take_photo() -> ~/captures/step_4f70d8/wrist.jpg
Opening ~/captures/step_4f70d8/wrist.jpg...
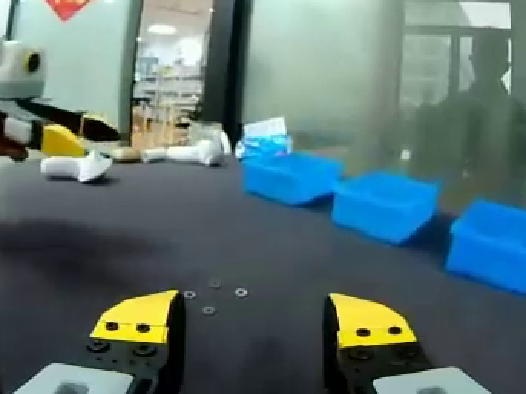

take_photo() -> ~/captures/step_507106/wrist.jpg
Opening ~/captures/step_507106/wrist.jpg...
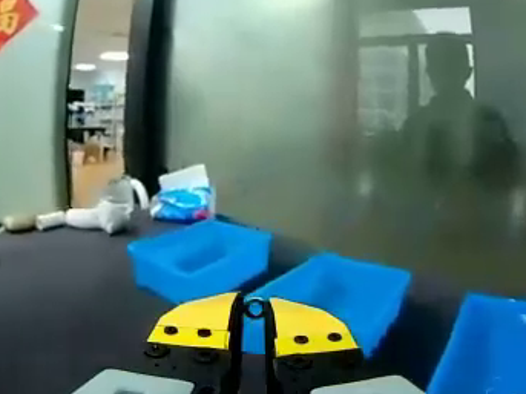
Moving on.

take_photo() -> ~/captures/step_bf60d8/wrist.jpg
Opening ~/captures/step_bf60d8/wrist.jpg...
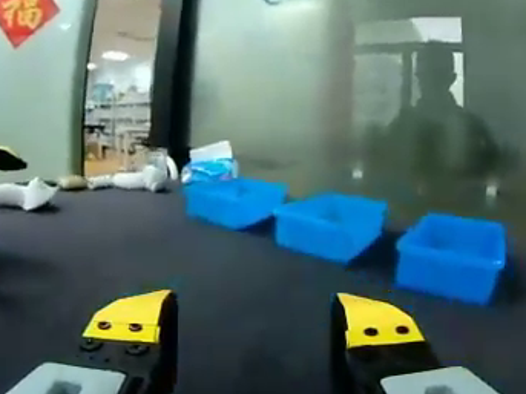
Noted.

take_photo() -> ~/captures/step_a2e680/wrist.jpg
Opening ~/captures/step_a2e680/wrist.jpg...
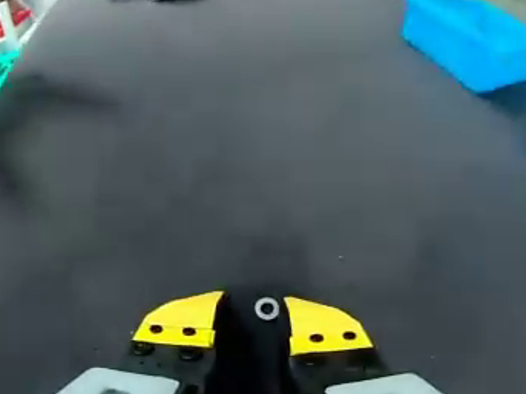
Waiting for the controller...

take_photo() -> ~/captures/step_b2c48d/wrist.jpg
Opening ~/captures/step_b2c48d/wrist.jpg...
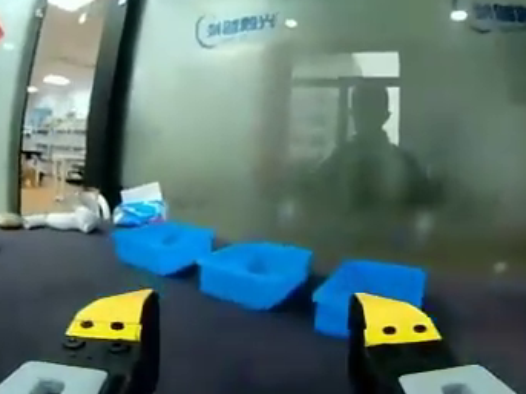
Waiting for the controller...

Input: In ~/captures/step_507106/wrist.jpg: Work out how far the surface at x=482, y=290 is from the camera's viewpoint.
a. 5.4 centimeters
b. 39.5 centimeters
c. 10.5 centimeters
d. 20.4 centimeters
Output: b
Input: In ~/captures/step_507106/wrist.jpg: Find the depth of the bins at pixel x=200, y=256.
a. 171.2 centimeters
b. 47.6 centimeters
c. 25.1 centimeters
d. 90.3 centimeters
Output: b
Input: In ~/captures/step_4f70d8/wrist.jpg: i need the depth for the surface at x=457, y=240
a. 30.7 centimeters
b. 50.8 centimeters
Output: a
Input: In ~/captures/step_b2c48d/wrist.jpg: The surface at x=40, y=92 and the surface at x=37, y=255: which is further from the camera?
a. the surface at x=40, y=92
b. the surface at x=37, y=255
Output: a
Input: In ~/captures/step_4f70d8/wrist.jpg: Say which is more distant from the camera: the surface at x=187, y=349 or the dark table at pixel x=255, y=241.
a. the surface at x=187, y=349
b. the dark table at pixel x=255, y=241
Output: b
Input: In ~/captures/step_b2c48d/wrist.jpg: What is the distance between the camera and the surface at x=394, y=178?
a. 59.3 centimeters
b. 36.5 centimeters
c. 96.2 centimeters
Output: a
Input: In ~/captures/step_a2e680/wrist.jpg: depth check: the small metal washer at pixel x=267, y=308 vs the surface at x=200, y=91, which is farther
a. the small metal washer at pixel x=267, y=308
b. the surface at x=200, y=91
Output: b
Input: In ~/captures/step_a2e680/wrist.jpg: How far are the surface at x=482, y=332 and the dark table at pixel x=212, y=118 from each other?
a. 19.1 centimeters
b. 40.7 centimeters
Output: a
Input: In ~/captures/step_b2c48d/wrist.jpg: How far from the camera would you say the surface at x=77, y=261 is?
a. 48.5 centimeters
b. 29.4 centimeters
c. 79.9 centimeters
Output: a
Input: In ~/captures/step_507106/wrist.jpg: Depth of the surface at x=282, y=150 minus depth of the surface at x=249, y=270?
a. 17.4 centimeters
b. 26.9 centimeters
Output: a
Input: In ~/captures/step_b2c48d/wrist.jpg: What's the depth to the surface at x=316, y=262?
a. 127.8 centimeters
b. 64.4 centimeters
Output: b
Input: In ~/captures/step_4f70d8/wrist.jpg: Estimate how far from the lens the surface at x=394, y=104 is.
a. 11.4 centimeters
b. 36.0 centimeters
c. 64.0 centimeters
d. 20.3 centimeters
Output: c
